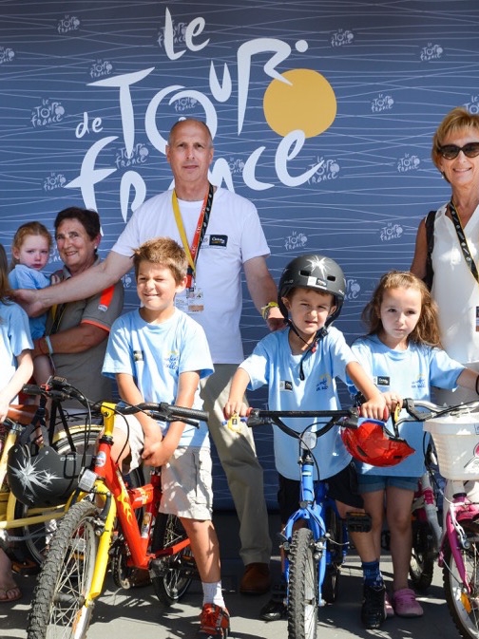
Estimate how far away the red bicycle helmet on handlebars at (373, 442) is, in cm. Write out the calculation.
Edges: (346, 427), (392, 466)
Physical size ~ 24.7 cm
Size in the image = sqrt((392 - 346)**2 + (466 - 427)**2) = 60 px
Focal length ~ 930 px
Distance = focal length * physical size / size in the image = 930 * 24.7 / 60 = 382.9 cm
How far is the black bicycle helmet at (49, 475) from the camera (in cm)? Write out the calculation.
Edges: (7, 465), (89, 465)
Physical size ~ 36.0 cm
Size in the image = 89 - 7 = 82 px
Distance = focal length * physical size / size in the image = 930 * 36.0 / 82 = 408.3 cm
